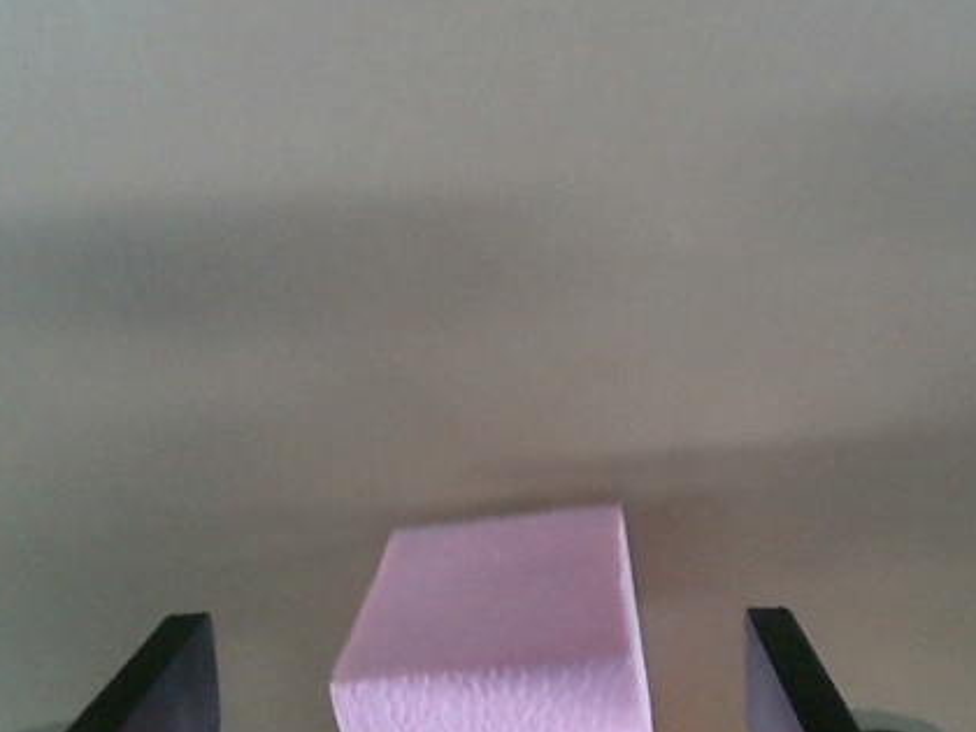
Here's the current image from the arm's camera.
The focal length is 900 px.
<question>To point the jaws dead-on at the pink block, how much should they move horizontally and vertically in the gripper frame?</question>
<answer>Right by 1 millimeter, then down by 13 millimeters</answer>
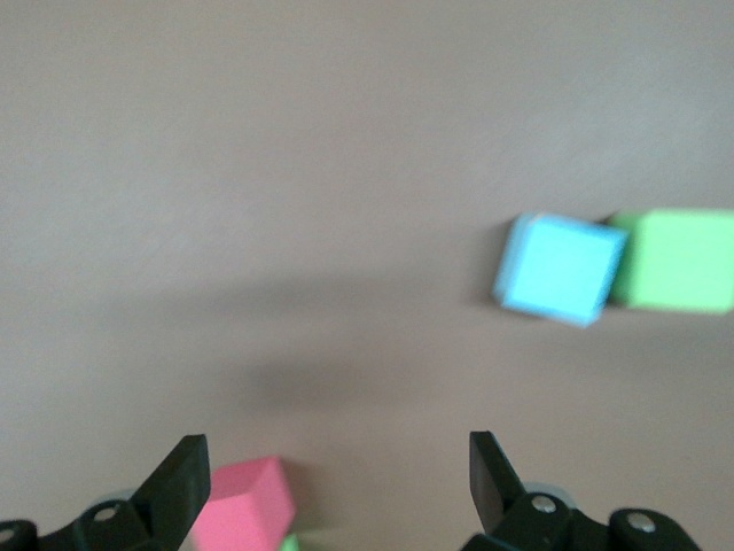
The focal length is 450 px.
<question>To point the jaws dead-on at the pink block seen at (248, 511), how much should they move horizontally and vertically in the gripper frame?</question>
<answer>Left by 82 millimeters, then down by 143 millimeters</answer>
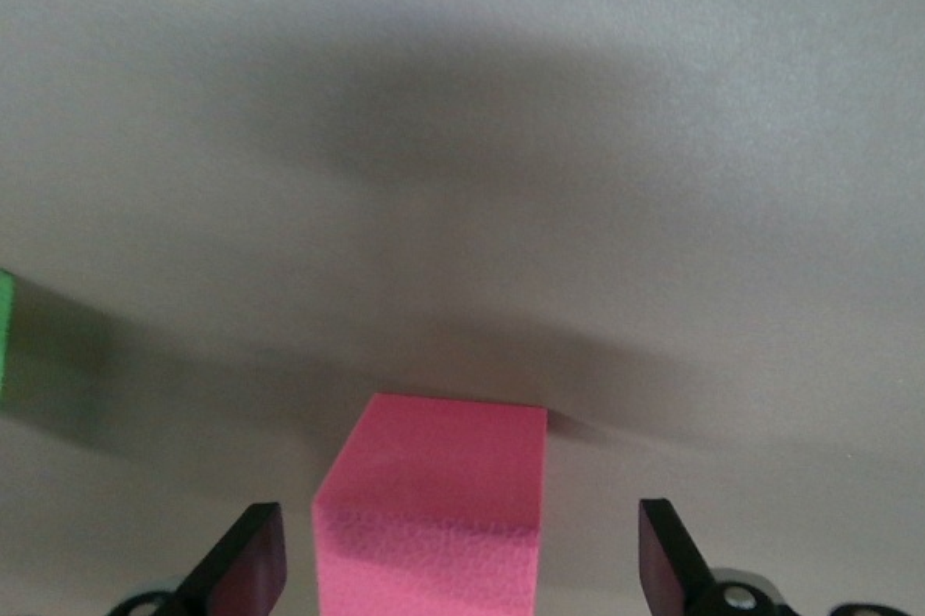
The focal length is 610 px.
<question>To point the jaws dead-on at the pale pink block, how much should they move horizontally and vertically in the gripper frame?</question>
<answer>Left by 9 millimeters, then up by 4 millimeters</answer>
